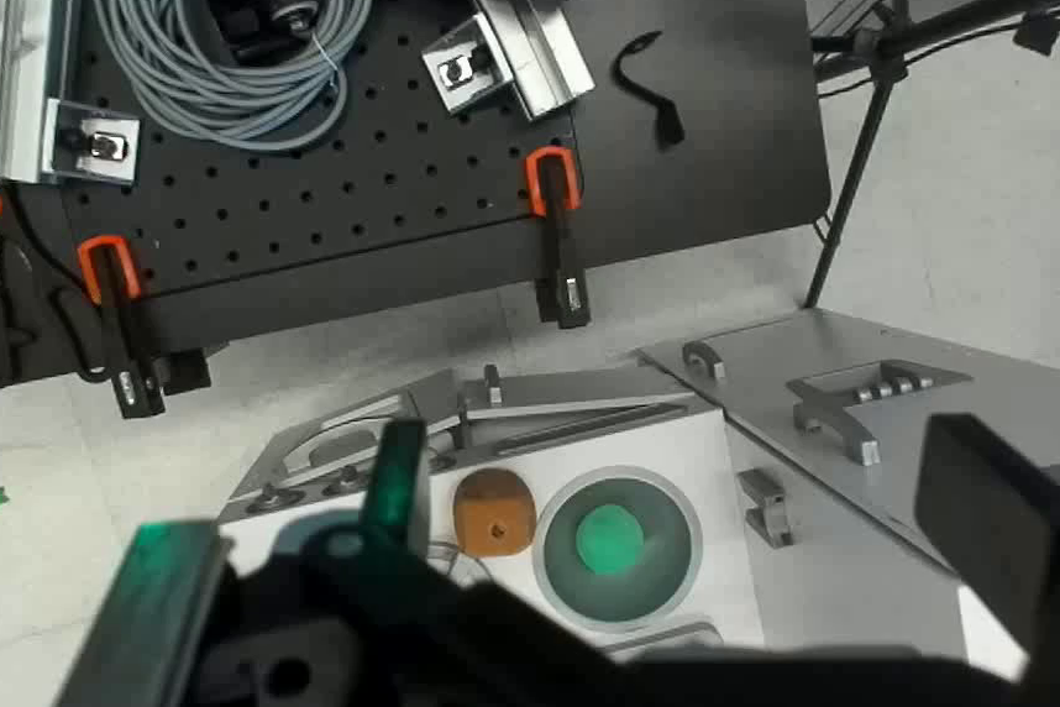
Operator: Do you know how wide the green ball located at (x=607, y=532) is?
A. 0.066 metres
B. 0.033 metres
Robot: A
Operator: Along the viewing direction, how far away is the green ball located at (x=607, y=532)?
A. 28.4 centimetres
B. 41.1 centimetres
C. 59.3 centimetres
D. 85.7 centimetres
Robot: D
